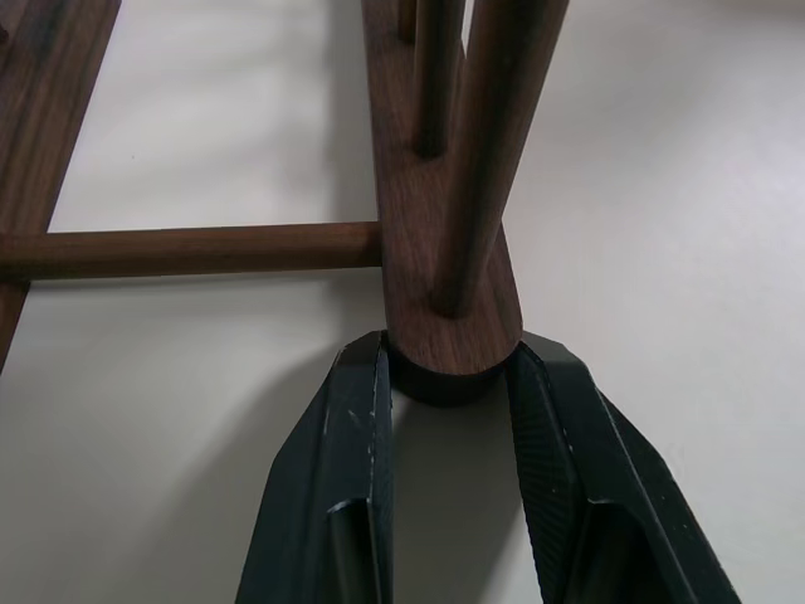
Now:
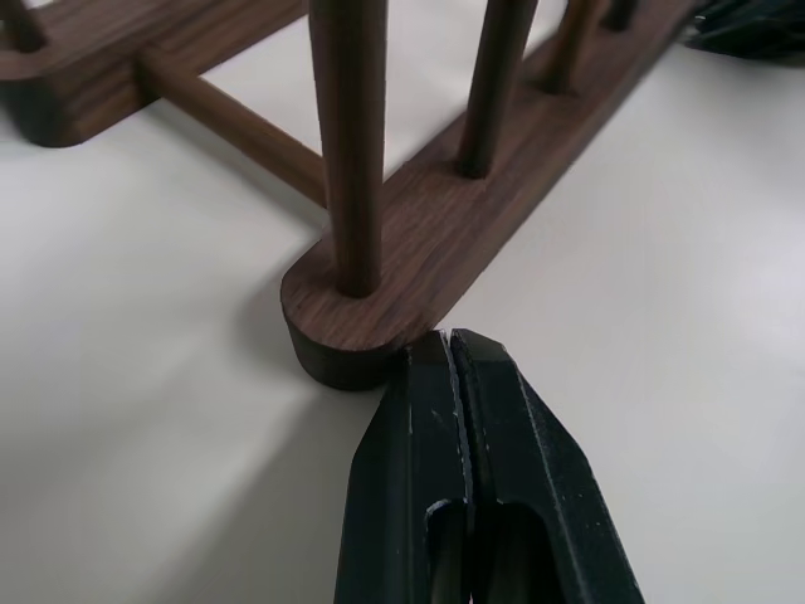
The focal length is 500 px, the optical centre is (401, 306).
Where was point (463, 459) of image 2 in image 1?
on the gripper
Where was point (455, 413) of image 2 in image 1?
on the gripper
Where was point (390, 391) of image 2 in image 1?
on the gripper
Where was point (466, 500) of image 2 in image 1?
on the gripper
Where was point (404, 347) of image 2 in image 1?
on the gripper
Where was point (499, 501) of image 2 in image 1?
on the gripper
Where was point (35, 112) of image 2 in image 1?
out of view
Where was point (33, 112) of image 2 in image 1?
out of view
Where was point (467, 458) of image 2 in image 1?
on the gripper
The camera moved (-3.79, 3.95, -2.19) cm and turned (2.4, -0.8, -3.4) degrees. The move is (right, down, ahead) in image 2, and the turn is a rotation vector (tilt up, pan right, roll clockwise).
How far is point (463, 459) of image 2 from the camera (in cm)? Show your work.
Same point in image 1: it moves with the camera, so can't triangulate
Estimated depth ≈ 6.2 cm
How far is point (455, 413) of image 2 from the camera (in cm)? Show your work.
Same point in image 1: it moves with the camera, so can't triangulate
Estimated depth ≈ 6.8 cm
